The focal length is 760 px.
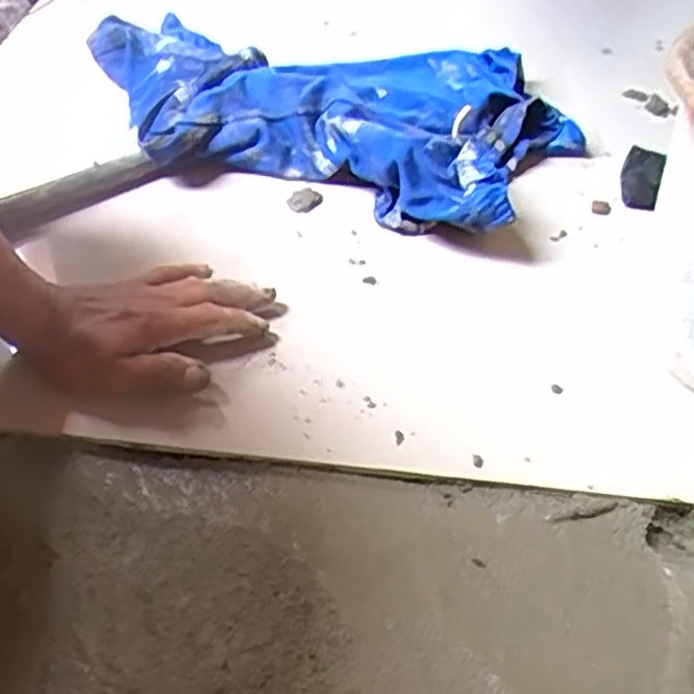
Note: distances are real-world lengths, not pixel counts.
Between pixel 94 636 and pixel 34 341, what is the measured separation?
0.181m

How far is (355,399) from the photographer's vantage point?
49.9 centimetres

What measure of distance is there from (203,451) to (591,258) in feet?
1.158

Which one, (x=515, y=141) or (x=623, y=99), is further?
(x=623, y=99)

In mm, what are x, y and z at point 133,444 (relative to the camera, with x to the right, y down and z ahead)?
(-130, 59, 460)

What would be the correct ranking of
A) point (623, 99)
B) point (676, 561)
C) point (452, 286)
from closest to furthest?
point (676, 561) → point (452, 286) → point (623, 99)

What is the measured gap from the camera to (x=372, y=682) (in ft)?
1.242

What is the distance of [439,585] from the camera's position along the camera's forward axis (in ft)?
1.373

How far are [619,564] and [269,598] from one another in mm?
201

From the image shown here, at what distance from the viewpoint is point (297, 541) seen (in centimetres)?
42.5

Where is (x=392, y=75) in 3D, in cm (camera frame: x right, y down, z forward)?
(4.4, -26.1, 72.9)

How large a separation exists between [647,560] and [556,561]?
5.4cm

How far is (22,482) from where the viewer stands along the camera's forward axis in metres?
0.434

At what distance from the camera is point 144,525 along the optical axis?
42.9 cm

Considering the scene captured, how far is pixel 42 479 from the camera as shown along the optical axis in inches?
17.25

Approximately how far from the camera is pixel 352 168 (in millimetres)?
641

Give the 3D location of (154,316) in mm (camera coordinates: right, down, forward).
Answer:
(-120, -19, 473)

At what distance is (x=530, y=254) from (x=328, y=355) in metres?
0.211

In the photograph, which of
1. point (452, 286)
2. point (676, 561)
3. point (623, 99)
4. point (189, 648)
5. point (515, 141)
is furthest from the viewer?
point (623, 99)

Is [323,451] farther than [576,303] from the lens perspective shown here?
No

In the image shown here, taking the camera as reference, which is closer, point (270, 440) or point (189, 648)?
point (189, 648)

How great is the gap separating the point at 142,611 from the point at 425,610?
148mm

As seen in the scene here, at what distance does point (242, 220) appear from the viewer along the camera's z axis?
619 millimetres
